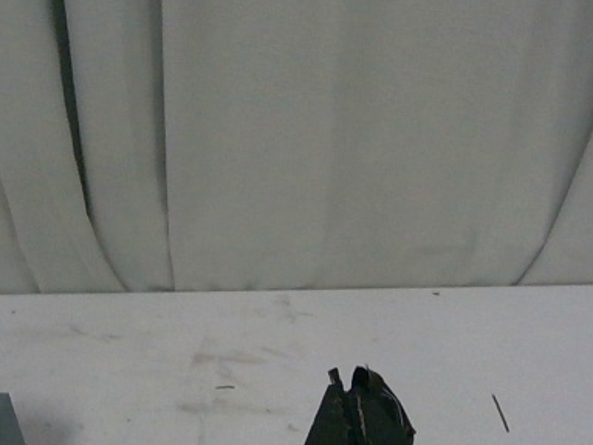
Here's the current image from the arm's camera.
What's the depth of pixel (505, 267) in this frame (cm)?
Roughly 59.5 cm from the viewpoint.
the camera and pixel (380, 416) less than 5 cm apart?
No
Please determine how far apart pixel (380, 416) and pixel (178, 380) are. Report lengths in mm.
It comes to 425 mm.
